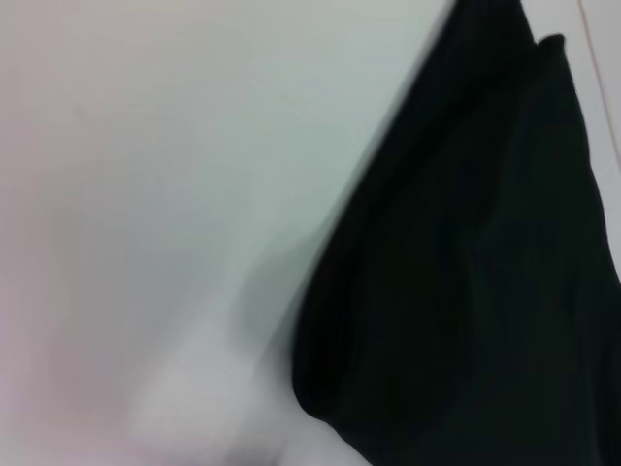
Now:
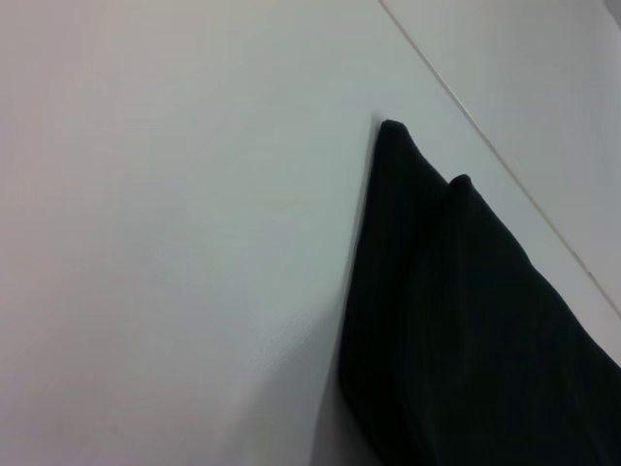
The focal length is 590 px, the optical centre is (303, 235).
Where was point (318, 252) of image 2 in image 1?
[373, 60]
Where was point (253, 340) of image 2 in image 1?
[273, 124]
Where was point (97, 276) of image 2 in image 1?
out of view
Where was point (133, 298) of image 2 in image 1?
[149, 13]
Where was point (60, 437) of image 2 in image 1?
[27, 132]
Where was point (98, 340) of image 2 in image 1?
[97, 42]
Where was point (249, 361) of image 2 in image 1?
[263, 144]
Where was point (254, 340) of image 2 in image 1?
[275, 124]
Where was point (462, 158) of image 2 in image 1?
[558, 29]
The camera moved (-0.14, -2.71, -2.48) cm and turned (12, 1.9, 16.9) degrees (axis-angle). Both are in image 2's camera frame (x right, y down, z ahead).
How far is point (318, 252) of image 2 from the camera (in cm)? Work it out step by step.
Same point in image 1: (373, 60)
Lens distortion: small
With the camera's turn undone = (373, 60) rotated by (-12, -1.9, -16.9) degrees = (317, 178)
Disparity in y = 178 - 252 = -74 px
Pixels from centre = 178 - 235 = -57 px
Depth = (focal length * move down - pixels from centre * move ahead) / disparity = (590 * (-2.71) - (-57) * (-2.48)) / (-74) = (-1598.9 - 141.36) / (-74) = -1740.26 / (-74) = 23.5 cm
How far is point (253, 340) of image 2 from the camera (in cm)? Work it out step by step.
Same point in image 1: (273, 124)
Lens distortion: small
With the camera's turn undone = (273, 124) rotated by (-12, -1.9, -16.9) degrees = (242, 263)
Disparity in y = 263 - 340 = -77 px
Pixels from centre = 263 - 235 = 28 px
Depth = (focal length * move down - pixels from centre * move ahead) / disparity = (590 * (-2.71) - 28 * (-2.48)) / (-77) = (-1598.9 - (-69.44)) / (-77) = -1529.46 / (-77) = 19.9 cm
